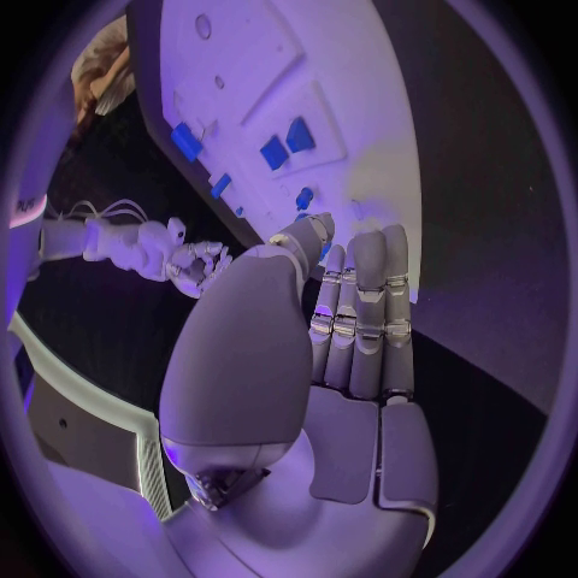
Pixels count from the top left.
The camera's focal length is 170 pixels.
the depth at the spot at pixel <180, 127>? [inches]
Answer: about 7.4 in
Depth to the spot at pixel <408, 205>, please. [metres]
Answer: about 0.105 m
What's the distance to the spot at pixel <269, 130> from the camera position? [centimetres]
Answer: about 12.6 cm
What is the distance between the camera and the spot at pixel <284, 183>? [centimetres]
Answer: about 18.7 cm
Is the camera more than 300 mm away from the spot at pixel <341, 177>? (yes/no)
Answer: no
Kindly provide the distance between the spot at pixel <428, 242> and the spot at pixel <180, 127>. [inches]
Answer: about 14.8 in
